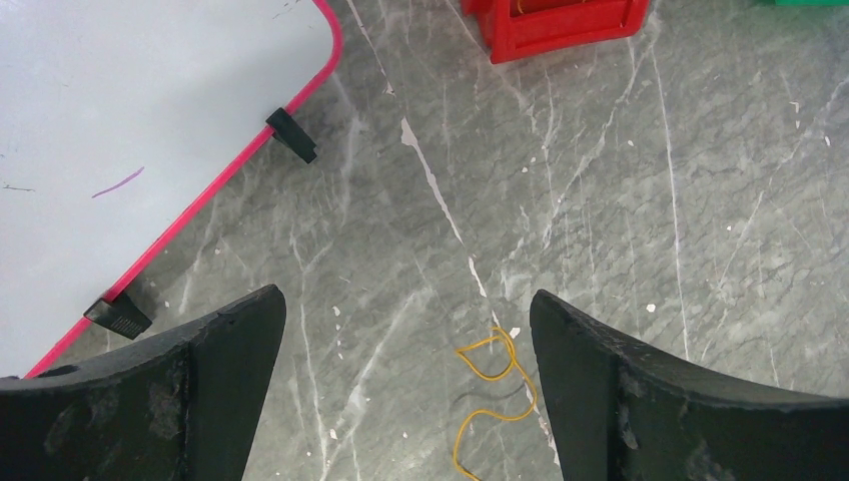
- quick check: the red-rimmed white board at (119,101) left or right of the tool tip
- Left, no doubt.
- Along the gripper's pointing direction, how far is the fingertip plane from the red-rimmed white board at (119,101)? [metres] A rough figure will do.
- 0.11 metres forward.
